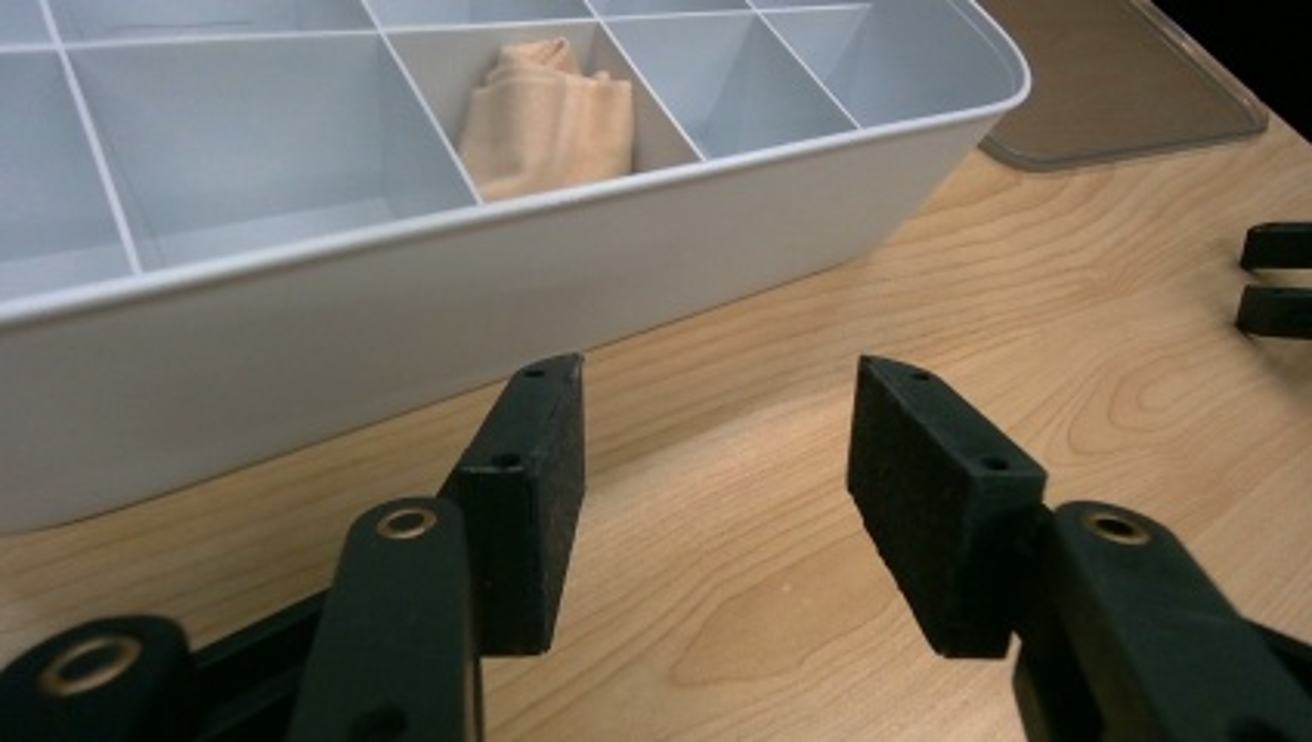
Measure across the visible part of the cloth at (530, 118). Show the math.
True size ≈ 4.7 cm
Edge pixels: (461, 131), (632, 100)
Size in the image = √((632 - 461)² + (131 - 100)²) = 174 px
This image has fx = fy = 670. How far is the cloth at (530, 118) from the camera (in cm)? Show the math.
Depth = focal length · true size / size in the image = 670 · 4.7 / 174 = 18.1 cm
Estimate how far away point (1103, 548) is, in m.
0.064
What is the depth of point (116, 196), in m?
0.119
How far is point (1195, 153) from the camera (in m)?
0.415
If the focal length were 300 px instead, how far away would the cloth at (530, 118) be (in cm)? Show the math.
Depth = focal length · true size / size in the image = 300 · 4.7 / 174 = 8.1 cm
